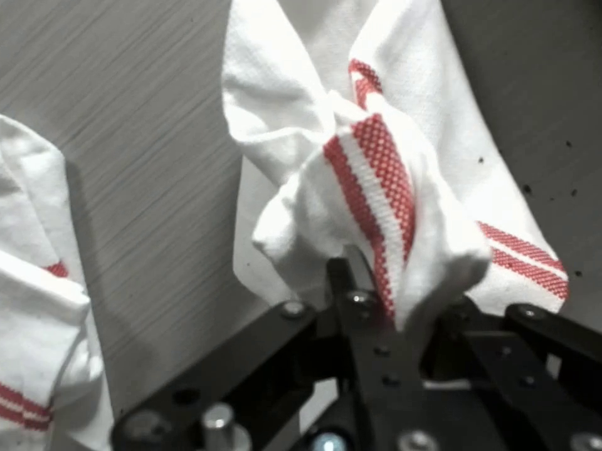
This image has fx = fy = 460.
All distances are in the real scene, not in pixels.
How much distance lies between point [21, 171] and point [84, 423], point to point?
=> about 16.1 cm
Depth check: is point [182, 280] in front of the striped white towel seen at [376, 181] from the camera's point of view? Answer yes or no.
=> no
Determine whether point [194, 326] is positioned at a distance of less than 46 cm from the camera. Answer yes or no.
=> yes
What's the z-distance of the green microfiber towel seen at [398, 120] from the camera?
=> not in frame
